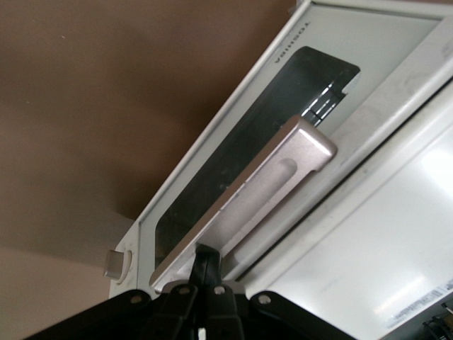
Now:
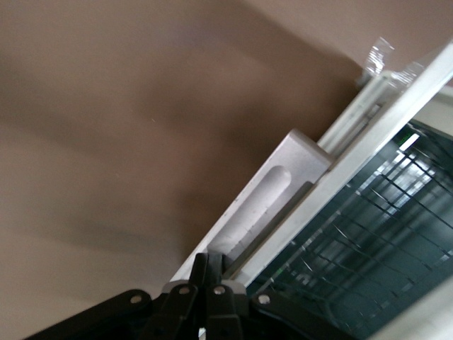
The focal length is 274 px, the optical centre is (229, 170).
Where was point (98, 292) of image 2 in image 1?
[21, 237]
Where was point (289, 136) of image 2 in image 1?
moved
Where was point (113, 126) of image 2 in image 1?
[11, 38]
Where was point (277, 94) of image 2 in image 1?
[202, 18]
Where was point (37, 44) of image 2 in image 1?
out of view
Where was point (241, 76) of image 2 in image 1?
out of view
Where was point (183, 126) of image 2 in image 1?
[98, 47]
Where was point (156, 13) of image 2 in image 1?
out of view
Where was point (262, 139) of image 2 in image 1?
[190, 71]
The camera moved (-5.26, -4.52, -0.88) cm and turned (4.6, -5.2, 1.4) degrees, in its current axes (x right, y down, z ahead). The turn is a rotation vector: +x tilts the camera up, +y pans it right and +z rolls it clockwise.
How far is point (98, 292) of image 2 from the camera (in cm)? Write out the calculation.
Same point in image 1: (21, 237)
Lens distortion: small
Corrected for the turn = (21, 237) rotated by (-4.6, 5.2, -1.4) degrees = (55, 261)
Parallax in x = 55 - 98 = -43 px
Pixels from centre = 55 - 229 = -174 px
Depth = (focal length * move right - pixels from centre * move ahead) / parallax = (274 * (-5.26) - (-174) * (-0.88)) / (-43) = (-1441.24 - 153.12) / (-43) = -1594.36 / (-43) = 37.1 cm
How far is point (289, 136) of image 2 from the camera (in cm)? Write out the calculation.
Same point in image 1: it moved, so can't triangulate
Estimated depth ~ 17.3 cm
